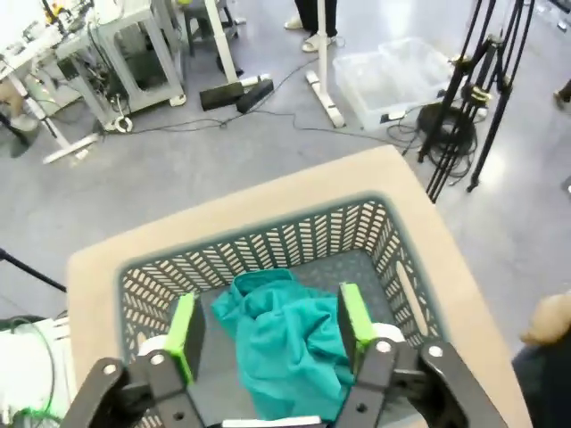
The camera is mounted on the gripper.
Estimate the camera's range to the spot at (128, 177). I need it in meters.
1.65m
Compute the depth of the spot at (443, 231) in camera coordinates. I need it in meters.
0.43m
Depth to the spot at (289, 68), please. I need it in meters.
1.98m
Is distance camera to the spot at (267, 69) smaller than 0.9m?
no
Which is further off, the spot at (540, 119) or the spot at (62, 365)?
the spot at (540, 119)
